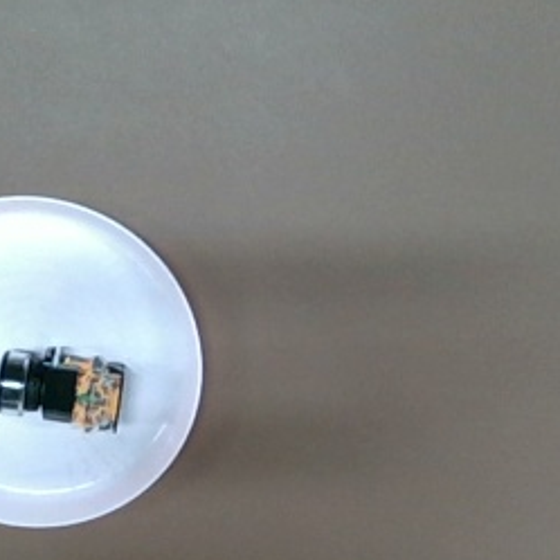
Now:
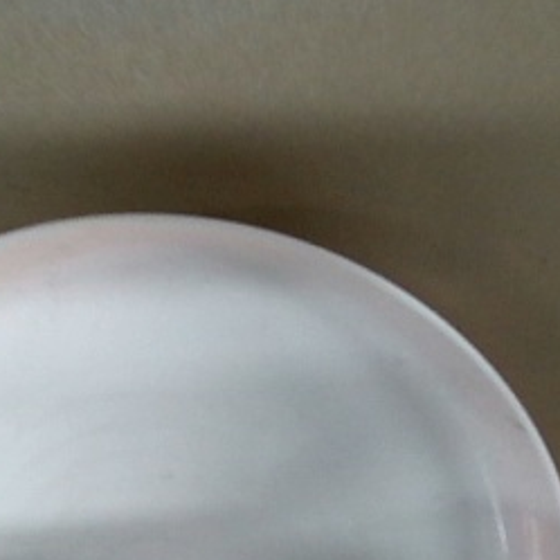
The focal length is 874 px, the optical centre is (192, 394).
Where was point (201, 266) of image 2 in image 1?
[56, 220]
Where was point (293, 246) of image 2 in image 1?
[89, 213]
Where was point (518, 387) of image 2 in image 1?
[184, 277]
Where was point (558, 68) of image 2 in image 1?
[191, 153]
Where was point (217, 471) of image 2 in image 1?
[62, 307]
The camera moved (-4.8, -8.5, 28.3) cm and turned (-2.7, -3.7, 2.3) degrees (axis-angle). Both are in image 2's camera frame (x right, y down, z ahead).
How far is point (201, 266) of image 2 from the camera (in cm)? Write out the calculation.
Match in image 1: (56, 220)
Lens distortion: small
Corrected for the turn = (56, 220) rotated by (2.7, 3.7, -2.3) degrees = (105, 183)
Parallax in x = 105 - 201 = -96 px
Pixels from centre = 105 - 192 = -87 px
Depth = (focal length · move right - pixels from centre · move ahead) / parallax = (874 · (-4.8) - (-87) · 28.3) / (-96) = (-4195.2 - (-2462.1)) / (-96) = -1733.1 / (-96) = 18.1 cm
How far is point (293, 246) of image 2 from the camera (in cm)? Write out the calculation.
Match in image 1: (89, 213)
Lens distortion: small
Corrected for the turn = (89, 213) rotated by (2.7, 3.7, -2.3) degrees = (137, 174)
Parallax in x = 137 - 293 = -156 px
Pixels from centre = 137 - 192 = -55 px
Depth = (focal length · move right - pixels from centre · move ahead) / parallax = (874 · (-4.8) - (-55) · 28.3) / (-156) = (-4195.2 - (-1556.5)) / (-156) = -2638.7 / (-156) = 16.9 cm
